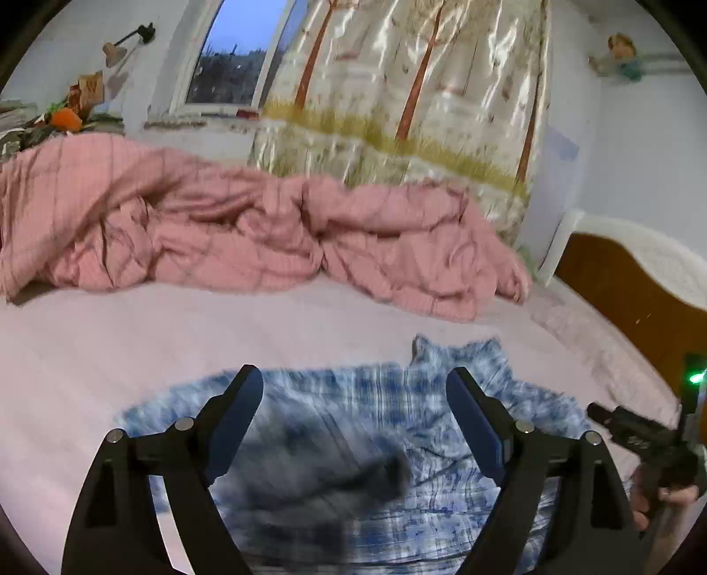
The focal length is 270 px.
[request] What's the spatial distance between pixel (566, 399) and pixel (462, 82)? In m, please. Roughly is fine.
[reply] 1.10 metres.
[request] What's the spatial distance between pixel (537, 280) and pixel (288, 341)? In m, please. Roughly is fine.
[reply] 1.28 metres.
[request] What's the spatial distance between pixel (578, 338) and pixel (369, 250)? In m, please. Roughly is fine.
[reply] 0.68 metres.
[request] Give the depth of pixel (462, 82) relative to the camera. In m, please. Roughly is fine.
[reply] 0.75 metres.
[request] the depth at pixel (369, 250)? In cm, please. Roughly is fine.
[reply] 58 centimetres.
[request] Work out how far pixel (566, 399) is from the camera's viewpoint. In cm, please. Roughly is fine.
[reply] 35 centimetres.
